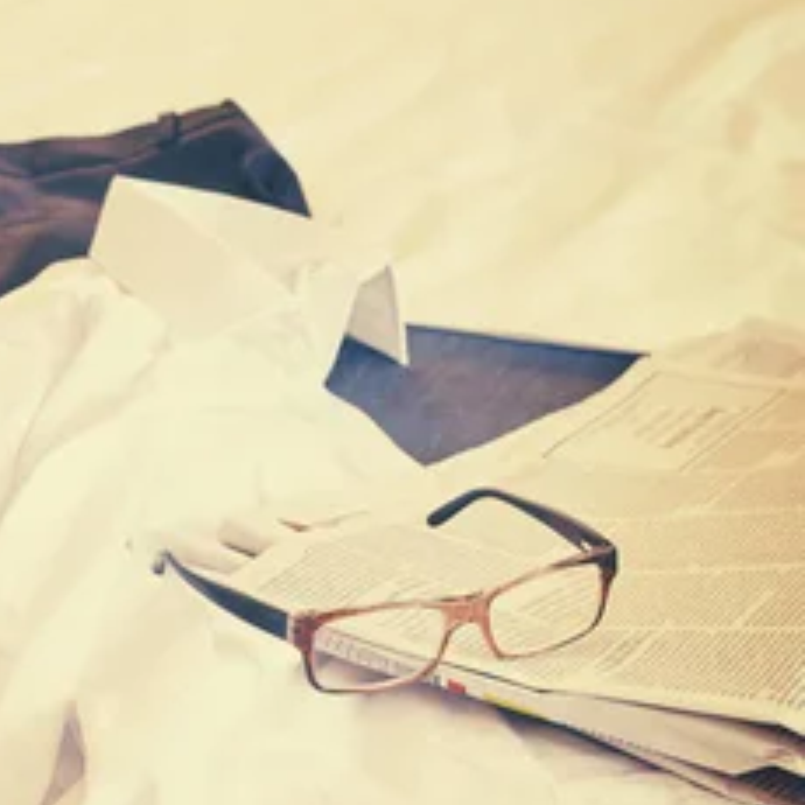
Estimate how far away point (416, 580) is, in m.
0.918
